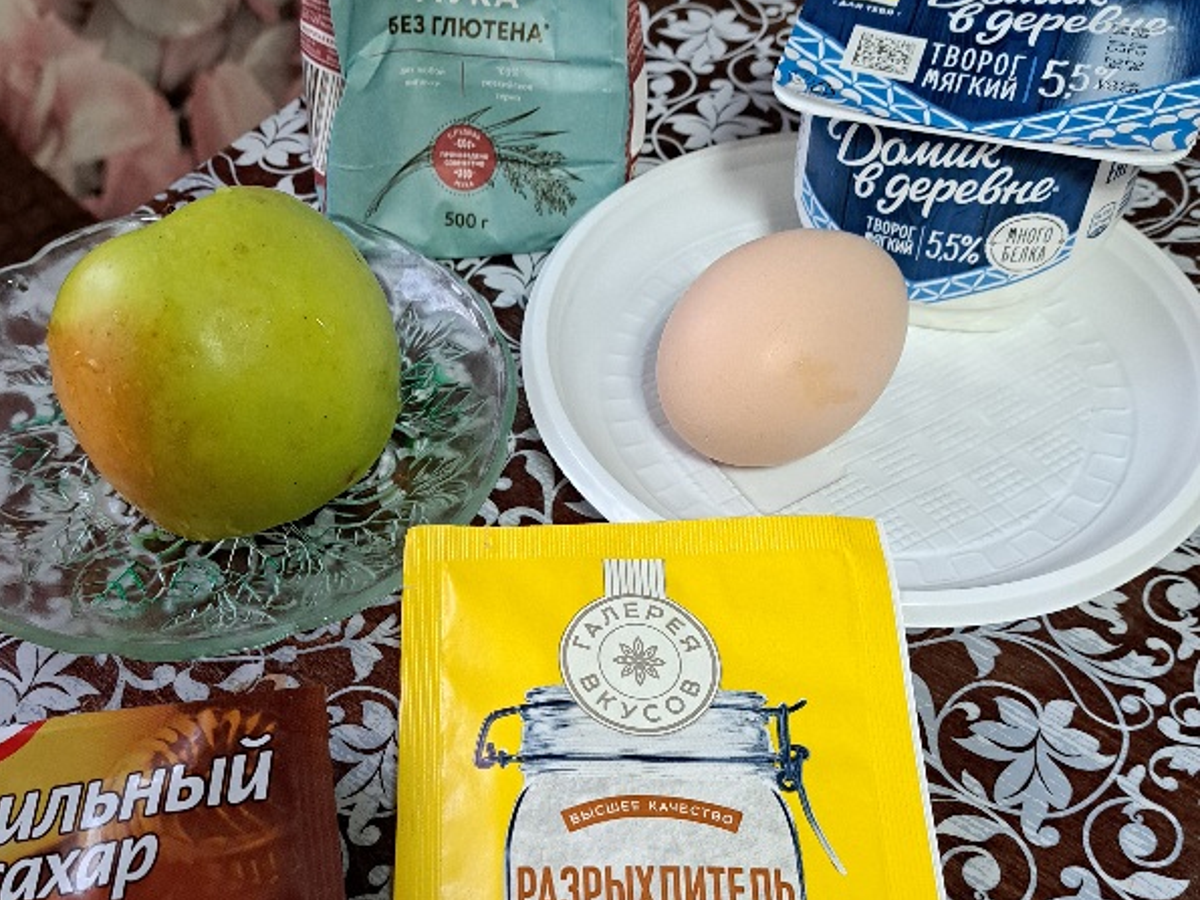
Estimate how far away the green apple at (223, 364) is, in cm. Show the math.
Edges: (49, 364), (399, 364)
Physical span ≈ 6.8 cm
Apparent span = 399 − 49 = 350 px
Focal length ≈ 1290 px
Depth = focal length × physical span / apparent span = 1290 × 6.8 / 350 = 25.1 cm
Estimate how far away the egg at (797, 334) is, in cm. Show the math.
Edges: (658, 348), (904, 348)
Physical span ≈ 5.1 cm
Apparent span = 904 − 658 = 246 px
Depth = focal length × physical span / apparent span = 1290 × 5.1 / 246 = 26.7 cm
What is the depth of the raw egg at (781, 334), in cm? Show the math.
Edges: (658, 347), (904, 347)
Physical span ≈ 5.2 cm
Apparent span = 904 − 658 = 246 px
Depth = focal length × physical span / apparent span = 1290 × 5.2 / 246 = 27.3 cm
